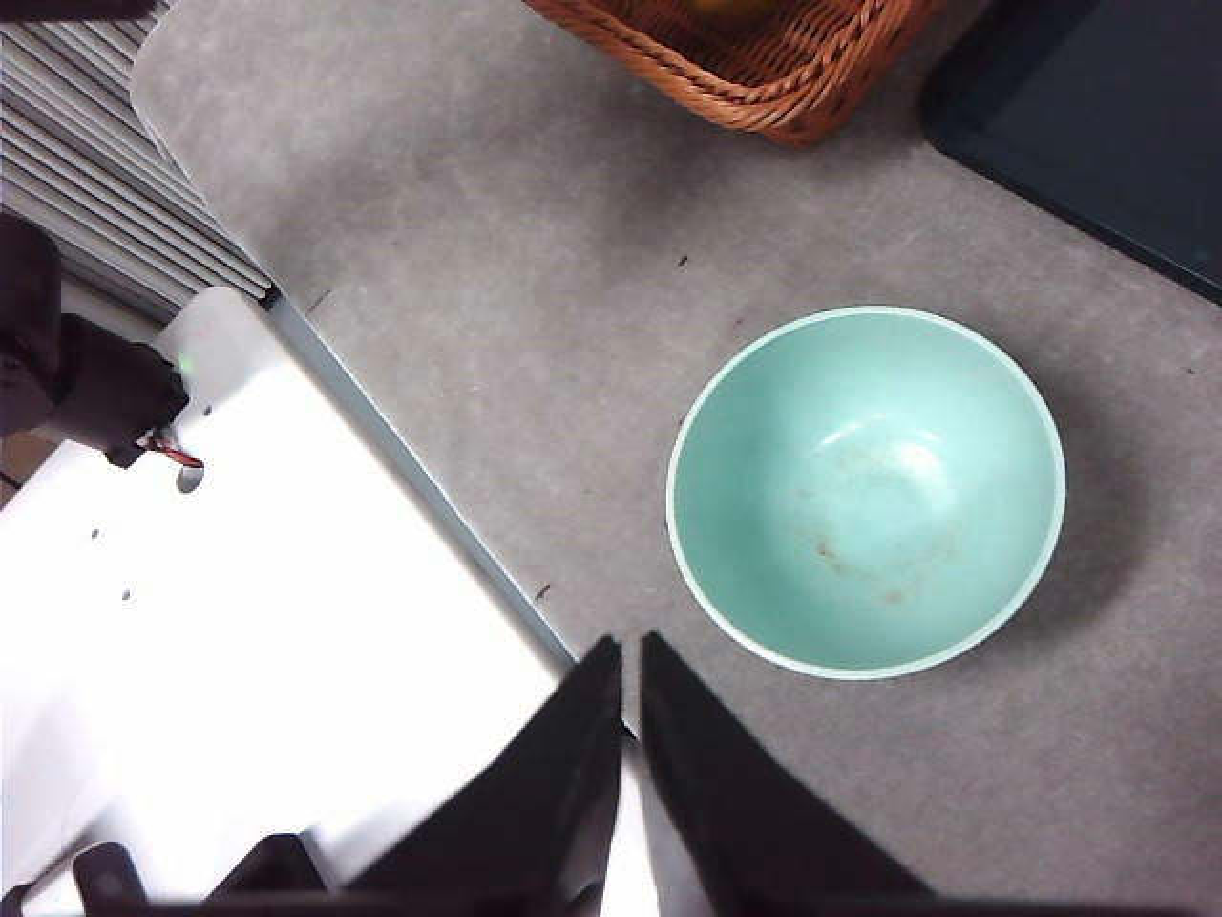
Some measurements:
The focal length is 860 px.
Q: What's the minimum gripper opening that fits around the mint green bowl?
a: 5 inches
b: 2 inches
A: a
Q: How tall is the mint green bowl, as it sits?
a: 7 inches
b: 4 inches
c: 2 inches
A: c
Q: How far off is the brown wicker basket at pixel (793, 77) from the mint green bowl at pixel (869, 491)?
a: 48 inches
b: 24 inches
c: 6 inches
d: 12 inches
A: c
